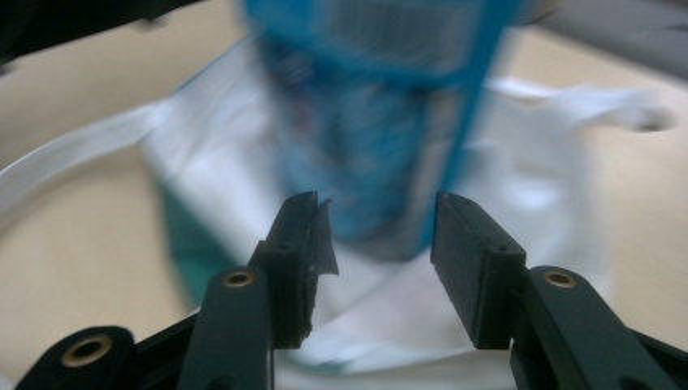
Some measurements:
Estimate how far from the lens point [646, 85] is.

34.7 cm.

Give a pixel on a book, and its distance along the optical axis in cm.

I don't see the book anywhere in the frame.

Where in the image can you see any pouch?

[382, 138]

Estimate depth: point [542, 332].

6.1 cm.

